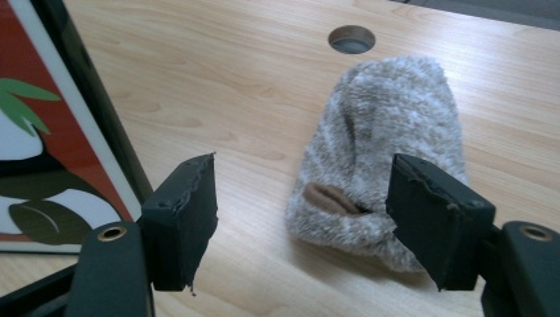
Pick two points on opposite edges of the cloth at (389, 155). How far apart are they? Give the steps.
Real span ~ 11.5 cm
Opposite edges: (357, 253), (422, 57)
Apparent span = sqrt((422 - 357)**2 + (253 - 57)**2) = 206 px
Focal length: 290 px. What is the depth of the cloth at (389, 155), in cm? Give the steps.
Distance = focal length * real span / apparent span = 290 * 11.5 / 206 = 16.2 cm
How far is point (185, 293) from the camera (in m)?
0.182
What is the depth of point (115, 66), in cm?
31.1
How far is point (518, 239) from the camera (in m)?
0.059
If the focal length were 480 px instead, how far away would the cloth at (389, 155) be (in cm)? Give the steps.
Distance = focal length * real span / apparent span = 480 * 11.5 / 206 = 26.8 cm
